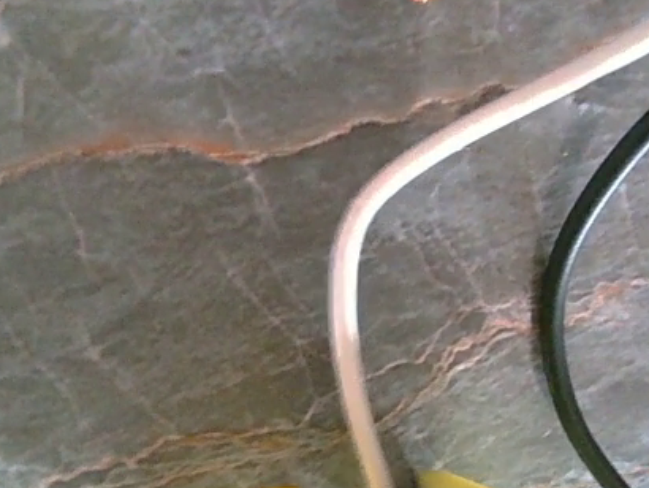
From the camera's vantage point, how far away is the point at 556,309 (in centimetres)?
8.2

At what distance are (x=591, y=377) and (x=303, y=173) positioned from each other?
5.1 centimetres

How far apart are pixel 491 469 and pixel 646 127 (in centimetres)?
5.2

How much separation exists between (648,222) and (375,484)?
0.053 metres

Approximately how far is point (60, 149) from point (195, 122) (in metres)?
0.016

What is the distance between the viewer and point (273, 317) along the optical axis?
0.082 metres

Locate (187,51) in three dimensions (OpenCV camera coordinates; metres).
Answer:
(-0.016, -0.022, 0.073)

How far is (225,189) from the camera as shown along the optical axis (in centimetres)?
7.7

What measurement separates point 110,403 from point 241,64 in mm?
47

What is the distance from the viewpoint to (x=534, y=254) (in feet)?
0.267

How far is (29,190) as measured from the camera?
76mm

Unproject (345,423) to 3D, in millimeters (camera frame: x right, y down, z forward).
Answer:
(3, 25, 87)

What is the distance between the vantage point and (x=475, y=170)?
78 mm

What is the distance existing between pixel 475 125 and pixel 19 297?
0.060m

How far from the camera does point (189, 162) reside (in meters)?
0.076

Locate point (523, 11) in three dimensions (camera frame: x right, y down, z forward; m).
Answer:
(0.023, -0.027, 0.073)

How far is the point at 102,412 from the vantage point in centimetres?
8.4

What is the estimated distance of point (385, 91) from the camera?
0.246 feet
